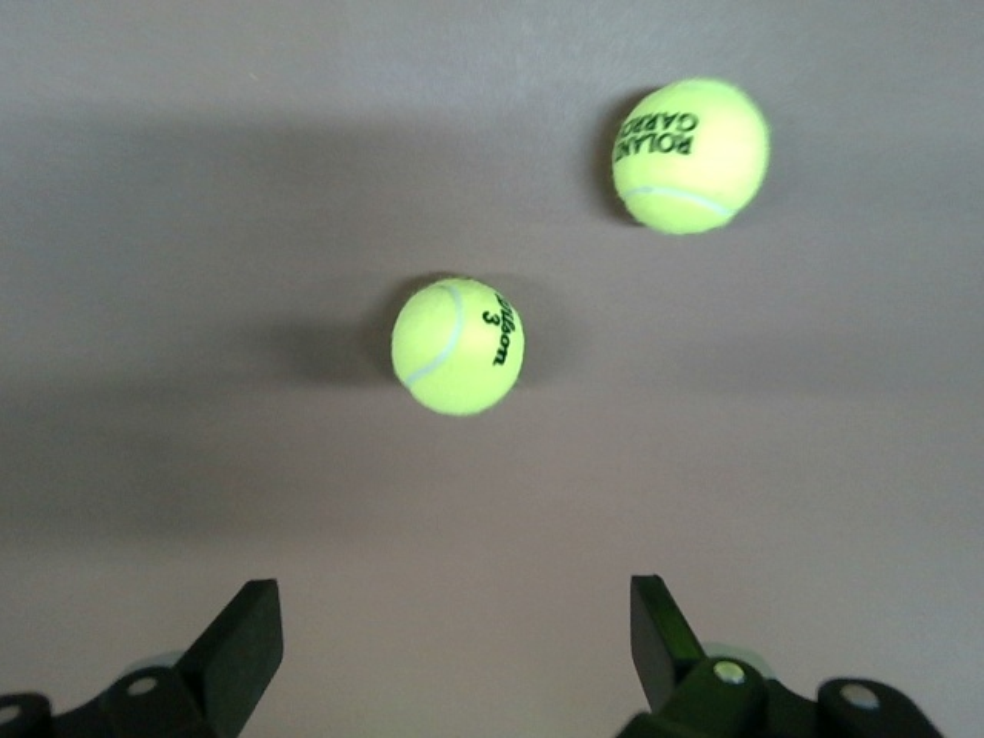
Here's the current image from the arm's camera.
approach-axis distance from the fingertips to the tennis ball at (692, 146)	10.0 centimetres.
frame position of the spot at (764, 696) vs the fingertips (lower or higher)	Lower.
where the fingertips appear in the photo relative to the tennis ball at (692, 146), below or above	Below.
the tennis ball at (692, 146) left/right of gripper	Right.
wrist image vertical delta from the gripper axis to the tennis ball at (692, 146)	Up by 14.3 centimetres.
